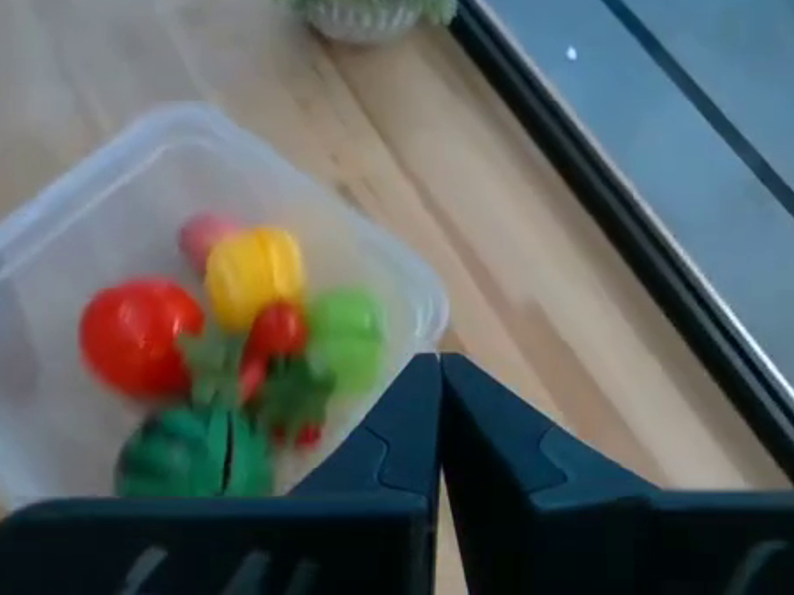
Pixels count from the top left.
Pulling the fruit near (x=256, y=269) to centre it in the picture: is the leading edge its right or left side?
right
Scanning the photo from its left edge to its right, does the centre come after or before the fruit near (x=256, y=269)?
after
